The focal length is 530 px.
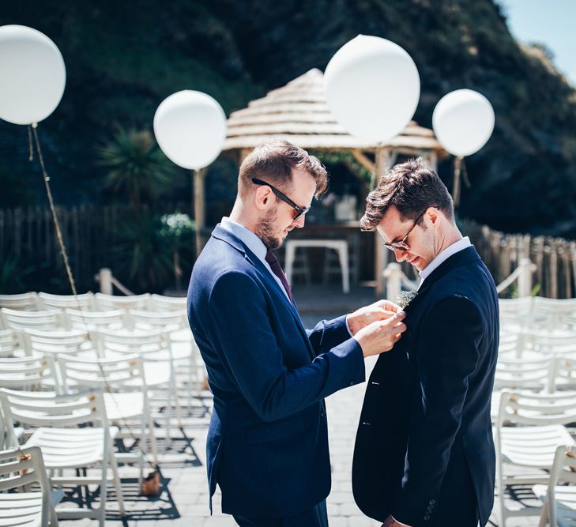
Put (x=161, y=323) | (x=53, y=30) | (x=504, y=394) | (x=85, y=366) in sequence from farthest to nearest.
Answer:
1. (x=53, y=30)
2. (x=161, y=323)
3. (x=85, y=366)
4. (x=504, y=394)

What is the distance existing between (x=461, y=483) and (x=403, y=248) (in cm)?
87

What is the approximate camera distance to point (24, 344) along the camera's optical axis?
4.72 meters

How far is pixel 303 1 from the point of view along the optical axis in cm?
2089

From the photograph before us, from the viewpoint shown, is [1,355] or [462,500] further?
[1,355]

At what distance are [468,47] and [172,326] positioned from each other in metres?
18.5

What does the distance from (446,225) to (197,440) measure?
3.49m

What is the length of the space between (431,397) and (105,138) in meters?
17.6

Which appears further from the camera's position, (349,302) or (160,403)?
(349,302)

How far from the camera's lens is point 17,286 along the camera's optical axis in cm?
1136

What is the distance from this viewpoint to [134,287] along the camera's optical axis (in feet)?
42.5

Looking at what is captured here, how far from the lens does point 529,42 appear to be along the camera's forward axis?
2341 cm

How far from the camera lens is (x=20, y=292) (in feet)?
37.5

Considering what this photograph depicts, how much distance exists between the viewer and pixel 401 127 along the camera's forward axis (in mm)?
4496

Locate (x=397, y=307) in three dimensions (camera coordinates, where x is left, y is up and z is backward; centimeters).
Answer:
(-45, -18, -220)

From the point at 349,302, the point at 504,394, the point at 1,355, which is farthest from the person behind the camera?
the point at 349,302

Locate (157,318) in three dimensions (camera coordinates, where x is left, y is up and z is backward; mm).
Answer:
(1438, -610, -5855)

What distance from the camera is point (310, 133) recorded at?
10.3 metres

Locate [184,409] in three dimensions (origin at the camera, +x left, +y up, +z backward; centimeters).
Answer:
(107, -151, -547)

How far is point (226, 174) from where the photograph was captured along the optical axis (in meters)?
18.4

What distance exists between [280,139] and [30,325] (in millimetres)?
4695

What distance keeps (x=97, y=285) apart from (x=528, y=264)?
971cm

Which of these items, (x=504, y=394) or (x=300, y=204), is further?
(x=504, y=394)
